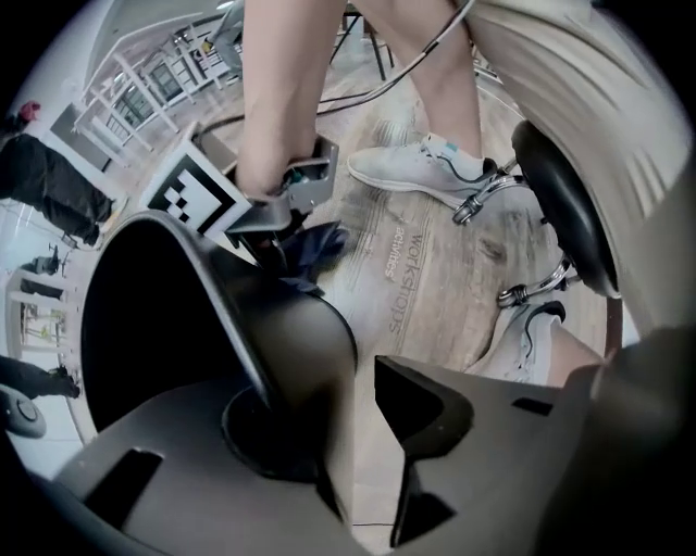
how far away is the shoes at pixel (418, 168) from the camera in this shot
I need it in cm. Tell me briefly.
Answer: 27.8 centimeters, roughly.
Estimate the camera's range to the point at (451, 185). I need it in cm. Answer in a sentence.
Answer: I'd estimate 27.1 centimeters.
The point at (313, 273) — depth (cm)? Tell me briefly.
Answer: 30.6 centimeters or so.
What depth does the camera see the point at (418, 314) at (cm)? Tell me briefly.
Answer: Maybe 28.3 centimeters.
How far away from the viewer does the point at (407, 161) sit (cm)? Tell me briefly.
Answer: 28.0 centimeters from the camera.
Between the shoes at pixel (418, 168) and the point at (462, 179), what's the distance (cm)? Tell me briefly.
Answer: About 9.0 centimeters.
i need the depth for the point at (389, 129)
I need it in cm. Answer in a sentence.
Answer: It's about 40.2 centimeters away.
